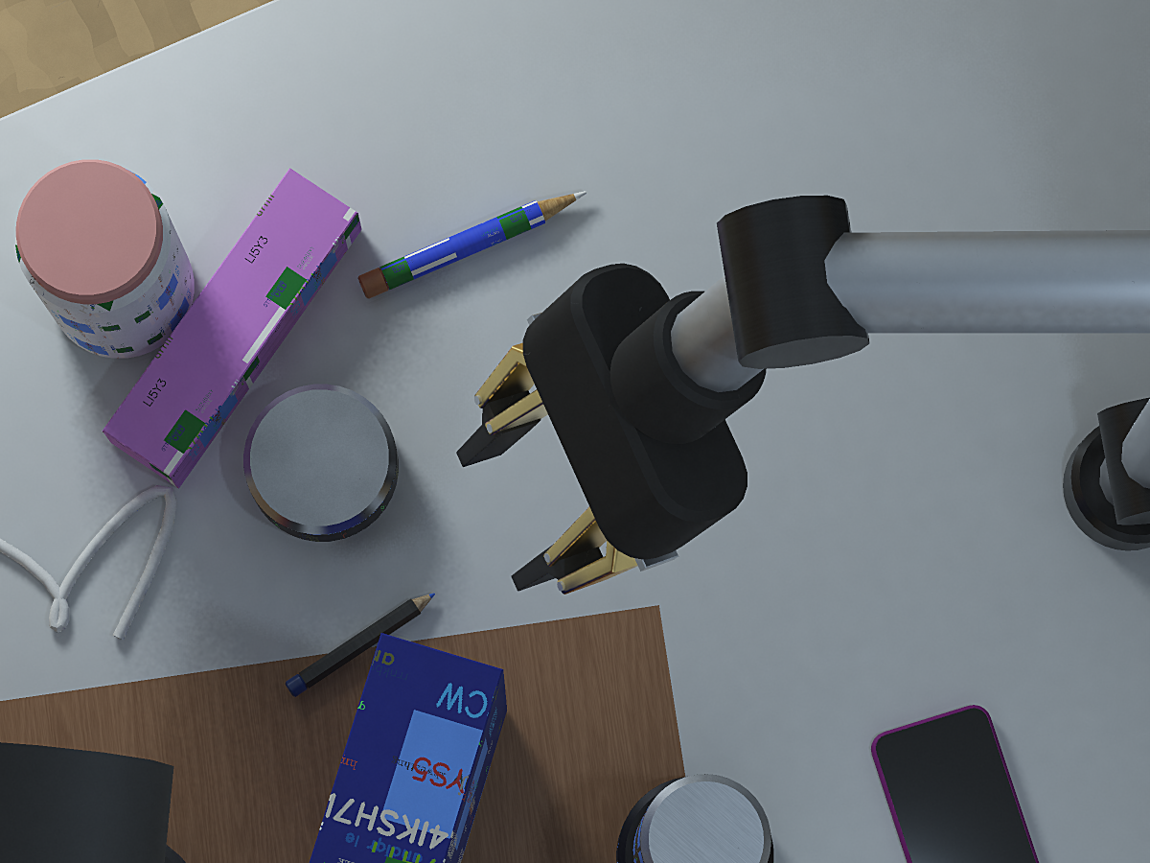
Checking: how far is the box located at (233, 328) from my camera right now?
~5.6 ft.
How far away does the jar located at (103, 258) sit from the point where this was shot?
~5.3 ft.
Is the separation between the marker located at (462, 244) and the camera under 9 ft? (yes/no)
Yes.
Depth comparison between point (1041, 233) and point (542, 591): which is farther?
Point (542, 591).
